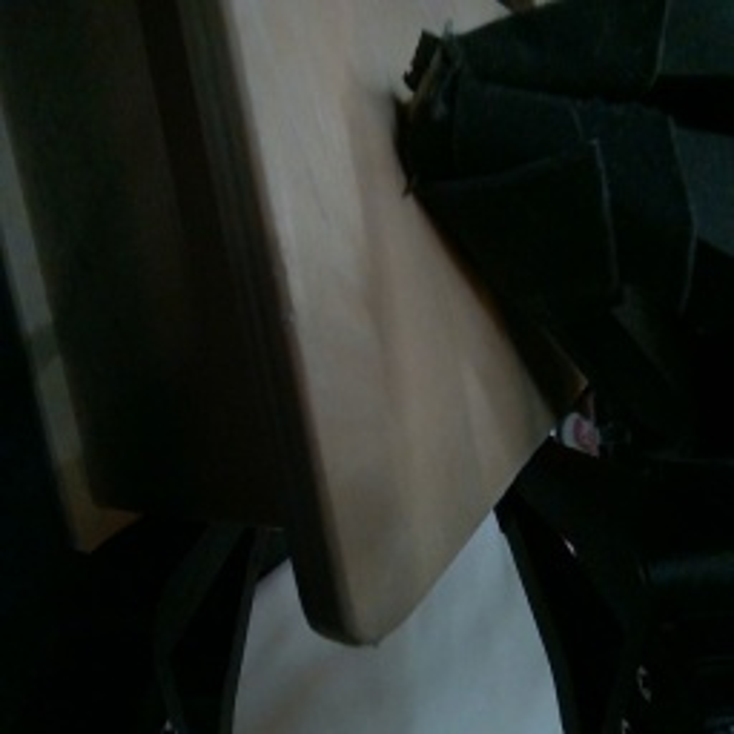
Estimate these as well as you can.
(1) How far from the camera would you say point 706,615 is, in cm?
Solution: 7.2
